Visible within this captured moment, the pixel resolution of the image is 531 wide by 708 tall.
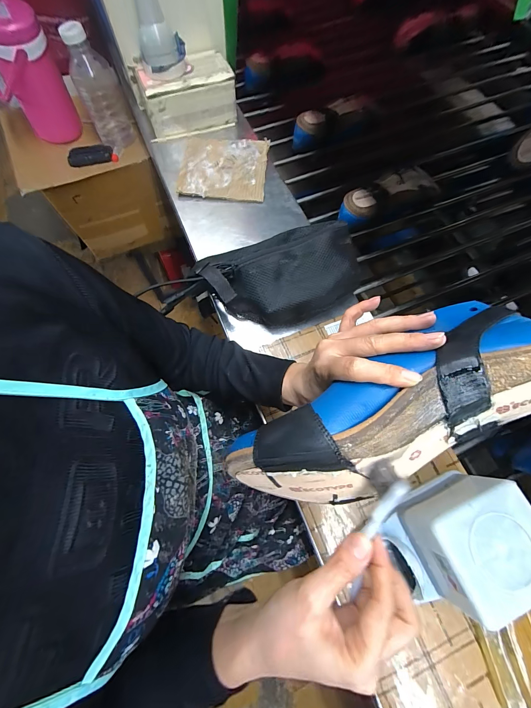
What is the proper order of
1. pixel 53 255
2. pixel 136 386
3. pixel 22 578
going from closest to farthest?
pixel 22 578 < pixel 53 255 < pixel 136 386

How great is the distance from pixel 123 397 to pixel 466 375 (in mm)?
245

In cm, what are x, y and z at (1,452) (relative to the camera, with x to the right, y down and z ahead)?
(-13.6, 5.0, 14.6)

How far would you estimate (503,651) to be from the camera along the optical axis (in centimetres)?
34.5

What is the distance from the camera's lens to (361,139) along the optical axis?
2.407ft

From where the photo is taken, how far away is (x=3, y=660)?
14.0cm

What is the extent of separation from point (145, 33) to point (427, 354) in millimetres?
726

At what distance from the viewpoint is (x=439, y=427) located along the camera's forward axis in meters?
0.202

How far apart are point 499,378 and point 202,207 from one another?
56.7 centimetres

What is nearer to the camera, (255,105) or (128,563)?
(128,563)

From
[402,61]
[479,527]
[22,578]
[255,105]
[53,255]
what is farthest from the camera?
[402,61]

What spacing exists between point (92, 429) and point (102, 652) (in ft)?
0.443

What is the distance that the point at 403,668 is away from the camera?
13.74 inches

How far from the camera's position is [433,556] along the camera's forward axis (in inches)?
12.50

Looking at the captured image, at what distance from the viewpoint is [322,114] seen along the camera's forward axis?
635mm

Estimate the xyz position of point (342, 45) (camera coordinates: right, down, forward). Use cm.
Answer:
(24.6, -99.0, 87.6)

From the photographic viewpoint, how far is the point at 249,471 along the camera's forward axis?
218 millimetres

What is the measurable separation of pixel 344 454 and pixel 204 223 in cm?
51.6

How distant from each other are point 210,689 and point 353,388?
0.266m

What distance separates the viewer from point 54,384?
0.575ft

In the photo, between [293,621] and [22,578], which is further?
[293,621]

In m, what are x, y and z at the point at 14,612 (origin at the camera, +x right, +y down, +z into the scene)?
(-0.123, 0.126, 0.143)

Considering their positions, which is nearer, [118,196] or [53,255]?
[53,255]
